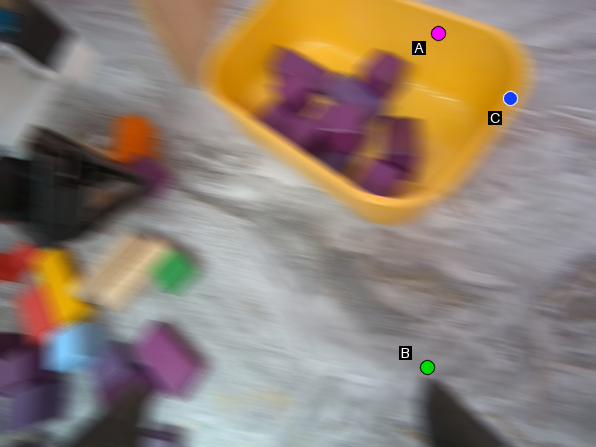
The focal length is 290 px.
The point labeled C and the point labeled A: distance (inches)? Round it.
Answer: 4 in
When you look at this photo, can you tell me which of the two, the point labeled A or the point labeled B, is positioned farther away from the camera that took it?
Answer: The point labeled A
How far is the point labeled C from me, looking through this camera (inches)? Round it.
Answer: 8 in
